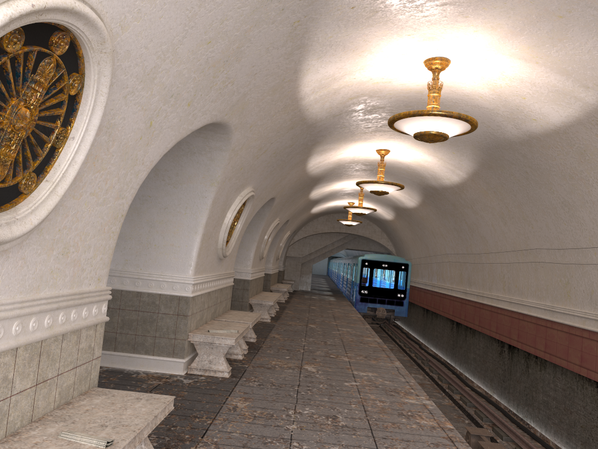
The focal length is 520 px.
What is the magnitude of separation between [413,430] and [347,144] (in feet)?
19.9

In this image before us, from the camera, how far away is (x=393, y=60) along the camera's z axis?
595 cm

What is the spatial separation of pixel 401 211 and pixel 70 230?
1554 centimetres

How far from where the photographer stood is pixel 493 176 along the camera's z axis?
9.25 m

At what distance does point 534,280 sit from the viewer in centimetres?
947

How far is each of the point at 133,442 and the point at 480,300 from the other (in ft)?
35.8

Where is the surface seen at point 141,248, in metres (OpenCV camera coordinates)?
(-2.02, 0.31, 6.63)

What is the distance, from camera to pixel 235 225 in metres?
8.59

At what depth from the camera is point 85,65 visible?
2.56 meters

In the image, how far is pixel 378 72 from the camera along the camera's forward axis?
626 cm

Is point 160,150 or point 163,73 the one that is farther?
point 160,150

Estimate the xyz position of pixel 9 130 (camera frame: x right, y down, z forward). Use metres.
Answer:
(-1.26, -0.41, 2.26)

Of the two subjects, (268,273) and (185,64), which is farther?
(268,273)

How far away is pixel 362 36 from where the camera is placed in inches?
202

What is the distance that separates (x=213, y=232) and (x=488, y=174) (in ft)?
17.0

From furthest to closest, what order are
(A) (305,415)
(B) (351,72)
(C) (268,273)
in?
(C) (268,273) > (B) (351,72) > (A) (305,415)

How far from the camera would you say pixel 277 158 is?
8.26 metres

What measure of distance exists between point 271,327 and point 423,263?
882 cm

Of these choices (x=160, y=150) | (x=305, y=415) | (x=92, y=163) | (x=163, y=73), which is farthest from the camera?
(x=305, y=415)

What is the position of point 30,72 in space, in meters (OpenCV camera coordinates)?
(-1.15, -0.65, 2.22)

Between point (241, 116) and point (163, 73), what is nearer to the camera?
point (163, 73)

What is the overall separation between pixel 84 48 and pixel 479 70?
4868 mm

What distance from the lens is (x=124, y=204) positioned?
3.85 metres
